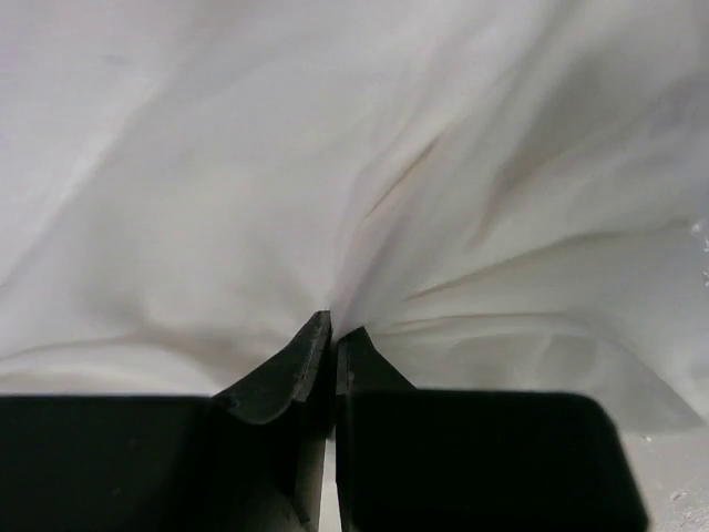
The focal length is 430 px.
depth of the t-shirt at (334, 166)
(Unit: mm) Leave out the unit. 174
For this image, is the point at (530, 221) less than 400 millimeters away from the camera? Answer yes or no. yes
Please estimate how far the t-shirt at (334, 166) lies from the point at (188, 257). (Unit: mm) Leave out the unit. 73
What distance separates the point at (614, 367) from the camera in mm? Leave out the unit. 198
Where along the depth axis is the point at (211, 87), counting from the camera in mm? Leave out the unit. 163
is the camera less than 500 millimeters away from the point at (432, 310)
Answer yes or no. yes
